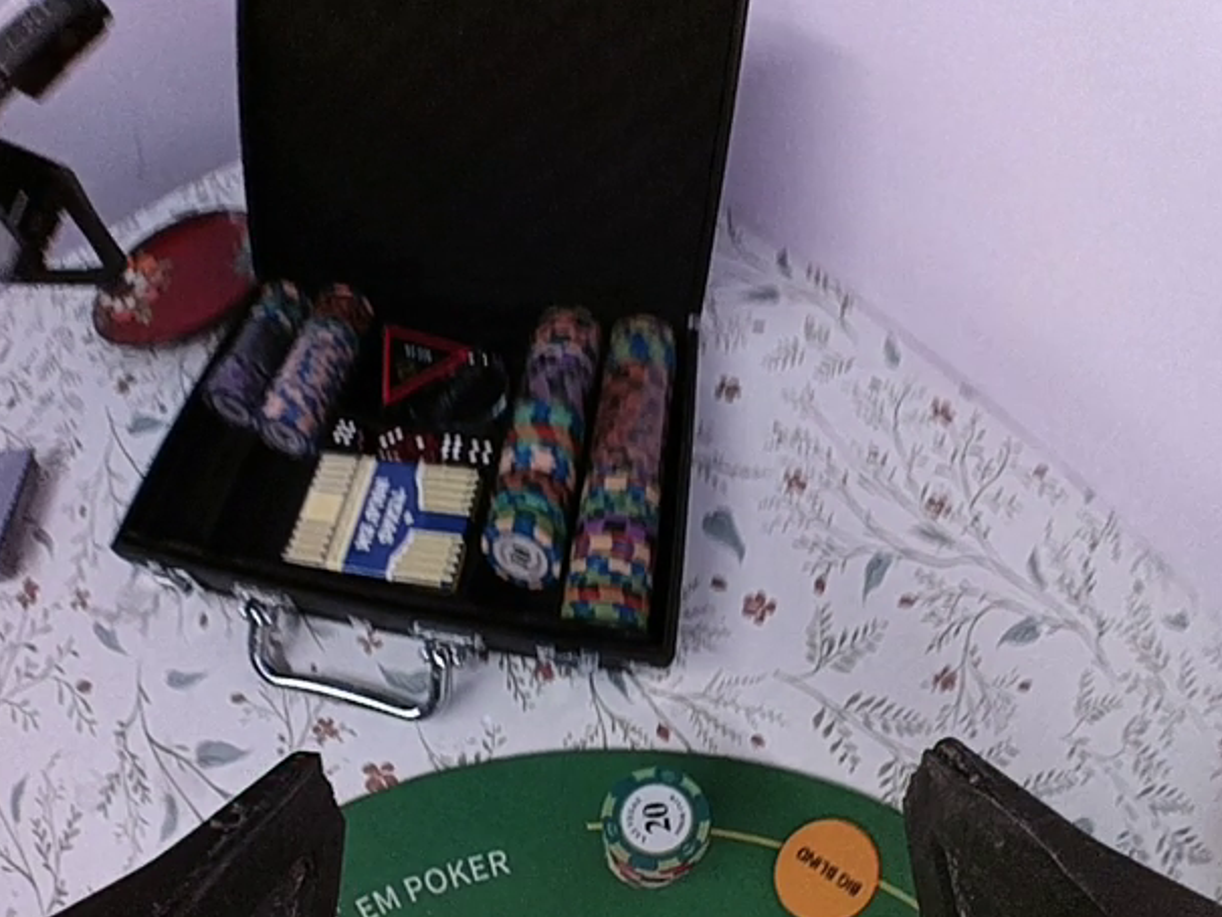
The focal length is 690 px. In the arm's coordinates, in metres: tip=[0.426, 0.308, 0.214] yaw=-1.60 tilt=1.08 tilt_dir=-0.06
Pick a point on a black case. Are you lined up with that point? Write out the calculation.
Black case: at (483, 144)
Where the gripper would land if lowered straight down: (596, 851)
Error right in the picture ≈ -0.068 m
Error up in the picture ≈ 0.337 m
Picture right, in the arm's axes = (cos(yaw), sin(yaw)) = (cos(-1.60), sin(-1.60)) = (-0.029, -1.000)
Picture up, in the arm's axes = (-sin(yaw), cos(yaw)) = (1.000, -0.029)
Move = error right × picture right + error up × picture up = -0.068 × (-0.029, -1.000) + 0.337 × (1.000, -0.029) = (0.339, 0.058) m
Goal = tip + move = (0.426, 0.308) + (0.339, 0.058) = (0.765, 0.366) m
Length of the move = √(0.339² + 0.058²) = 0.344 m
Lined up (within 0.02 m)? 0.344 ≥ 0.02, so no
